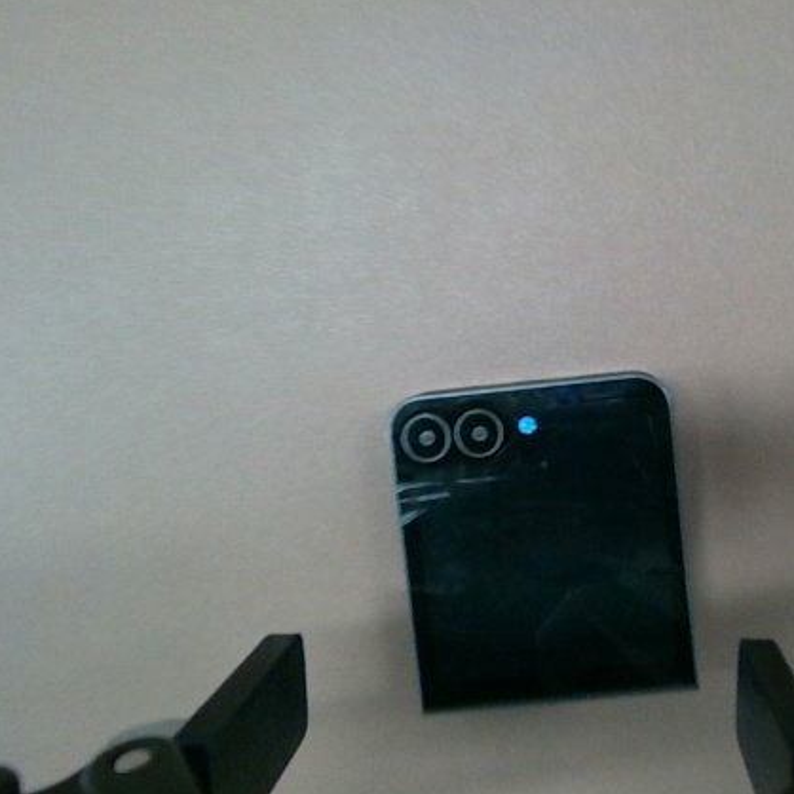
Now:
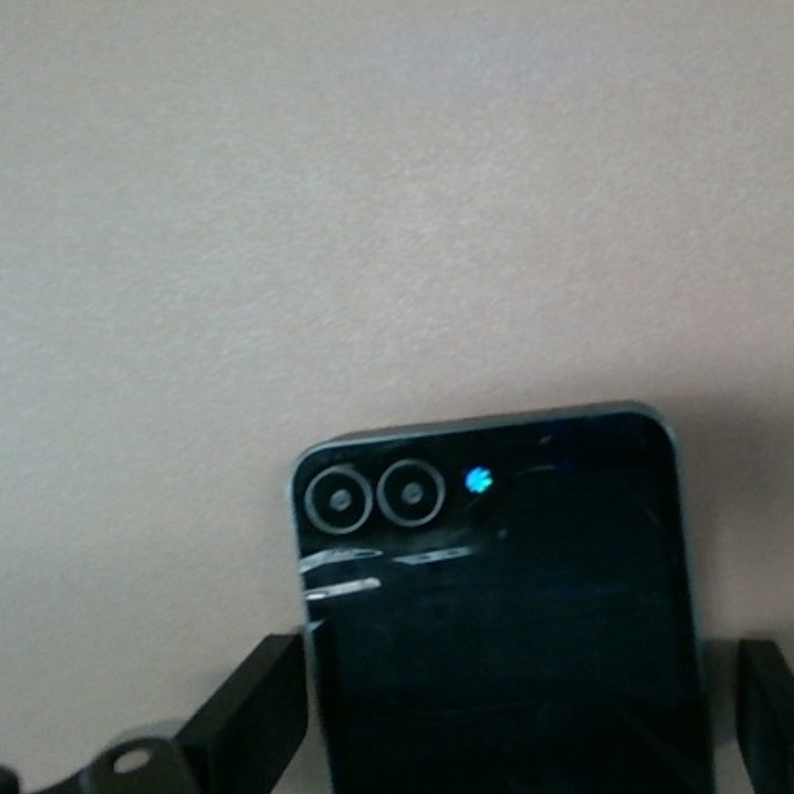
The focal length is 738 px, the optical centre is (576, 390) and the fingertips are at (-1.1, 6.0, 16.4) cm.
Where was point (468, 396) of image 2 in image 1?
[516, 366]
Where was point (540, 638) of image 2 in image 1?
[571, 543]
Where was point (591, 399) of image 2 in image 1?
[608, 370]
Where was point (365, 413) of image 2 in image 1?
[439, 378]
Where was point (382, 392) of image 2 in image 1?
[452, 362]
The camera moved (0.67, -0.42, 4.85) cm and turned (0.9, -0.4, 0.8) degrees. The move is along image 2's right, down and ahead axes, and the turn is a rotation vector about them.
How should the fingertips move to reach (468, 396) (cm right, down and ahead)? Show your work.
In image 1: (516, 366)
Lens distortion: small
Corrected for the turn = (516, 366) rotated by (-0.9, 0.4, -0.8) degrees = (521, 378)
Shift in x = 521 − 468 = 53 px
Pixels from centre = 521 − 576 = -55 px
Depth = (focal length × move right − pixels from centre × move ahead) / shift = (738 × 0.67 − (-55) × 4.85) / 53 = (494.46 − (-266.75)) / 53 = 761.21 / 53 = 14.4 cm
Right of the camera = (x − centre x) × depth / focal length = (468 − 576) × 14.4 / 738 = -2.1 cm
Down from the camera = (y − centre y) × depth / focal length = (396 − 390) × 14.4 / 738 = 0.1 cm
From the fingertips = (right, down, depth) − fingertips = (-2.1, 0.1, 14.4) − (-1.1, 6.0, 16.4) = (-1.0, -5.9, -2.0) cm
Between the fingers? no
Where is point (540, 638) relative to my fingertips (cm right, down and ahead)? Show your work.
In image 1: (571, 543)
Lens distortion: small
Corrected for the turn = (571, 543) rotated by (-0.9, 0.4, -0.8) degrees = (578, 555)
Shift in y = 555 − 638 = -83 px
Pixels from centre = 555 − 390 = 165 px
Depth = (focal length × move down − pixels from centre × move ahead) / shift = (738 × (-0.42) − 165 × 4.85) / (-83) = (-309.96 − 800.25) / (-83) = -1110.21 / (-83) = 13.4 cm
Right of the camera = (x − centre x) × depth / focal length = (540 − 576) × 13.4 / 738 = -0.7 cm
Down from the camera = (y − centre y) × depth / focal length = (638 − 390) × 13.4 / 738 = 4.5 cm
From the fingertips = (right, down, depth) − fingertips = (-0.7, 4.5, 13.4) − (-1.1, 6.0, 16.4) = (0.4, -1.5, -3.0) cm
Between the fingers? maybe
